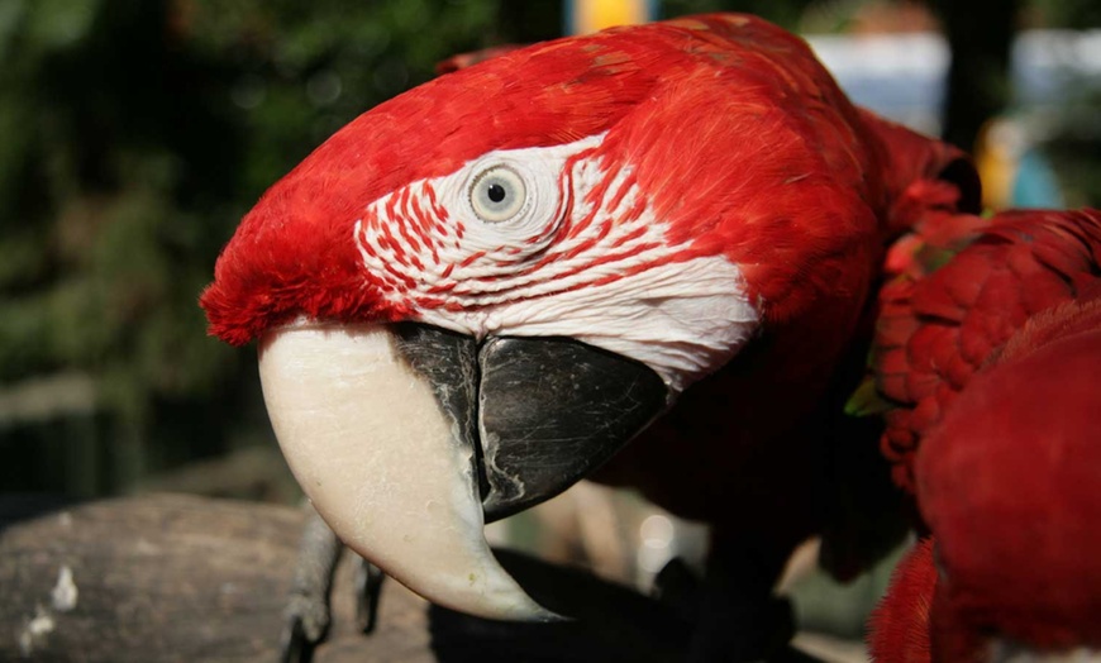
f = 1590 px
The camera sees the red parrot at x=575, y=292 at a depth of 30.3 cm.
